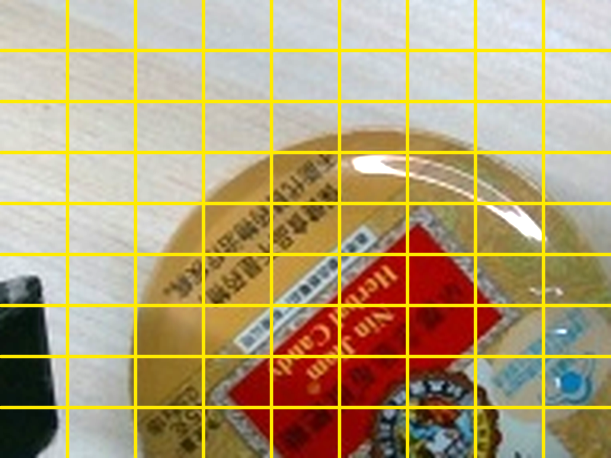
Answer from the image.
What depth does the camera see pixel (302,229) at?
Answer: 9.8 centimetres
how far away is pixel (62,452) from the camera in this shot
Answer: 12.0 centimetres
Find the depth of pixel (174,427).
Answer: 9.7 centimetres
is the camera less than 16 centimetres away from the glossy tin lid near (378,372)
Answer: yes
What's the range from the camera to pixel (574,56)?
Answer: 12.3 centimetres
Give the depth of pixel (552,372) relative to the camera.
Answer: 9.6 centimetres
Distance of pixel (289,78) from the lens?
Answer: 12.4 centimetres
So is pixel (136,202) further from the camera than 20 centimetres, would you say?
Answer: no
